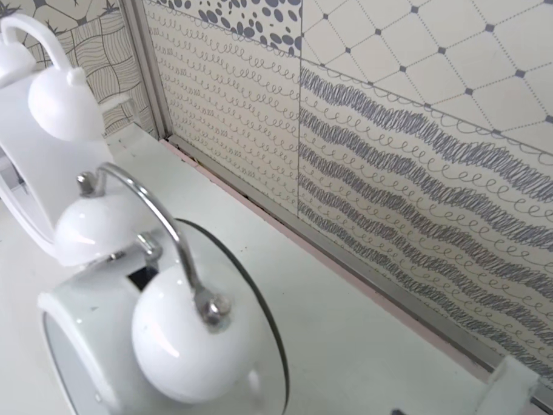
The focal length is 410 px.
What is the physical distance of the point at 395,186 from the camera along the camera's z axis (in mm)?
531

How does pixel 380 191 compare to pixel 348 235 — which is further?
pixel 348 235

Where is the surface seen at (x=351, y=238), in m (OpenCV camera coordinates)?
(0.110, 0.044, 0.644)

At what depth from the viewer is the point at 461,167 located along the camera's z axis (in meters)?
0.457

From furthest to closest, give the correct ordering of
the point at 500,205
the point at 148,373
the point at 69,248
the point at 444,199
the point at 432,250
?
the point at 432,250, the point at 444,199, the point at 500,205, the point at 69,248, the point at 148,373

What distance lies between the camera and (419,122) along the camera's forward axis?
463 mm

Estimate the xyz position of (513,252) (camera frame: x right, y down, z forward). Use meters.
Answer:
(0.246, 0.044, 0.468)

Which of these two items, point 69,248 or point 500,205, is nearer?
point 69,248

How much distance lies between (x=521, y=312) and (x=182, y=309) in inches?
20.04

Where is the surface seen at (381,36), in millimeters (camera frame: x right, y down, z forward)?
(104, -165, 442)

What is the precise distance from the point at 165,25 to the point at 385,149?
17.58 inches

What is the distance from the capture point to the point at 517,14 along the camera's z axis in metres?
0.354

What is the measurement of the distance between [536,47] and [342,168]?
0.262 metres

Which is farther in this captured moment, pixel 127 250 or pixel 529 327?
pixel 529 327

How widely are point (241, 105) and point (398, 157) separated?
0.282m

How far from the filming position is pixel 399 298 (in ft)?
2.055

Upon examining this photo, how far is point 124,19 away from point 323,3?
449 mm

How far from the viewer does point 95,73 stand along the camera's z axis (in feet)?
2.425

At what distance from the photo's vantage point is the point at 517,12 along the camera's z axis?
0.353m

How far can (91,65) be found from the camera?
0.728 m

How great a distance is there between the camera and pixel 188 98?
780 mm

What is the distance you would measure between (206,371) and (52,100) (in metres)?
0.138

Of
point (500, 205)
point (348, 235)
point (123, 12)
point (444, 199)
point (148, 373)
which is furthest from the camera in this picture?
point (123, 12)
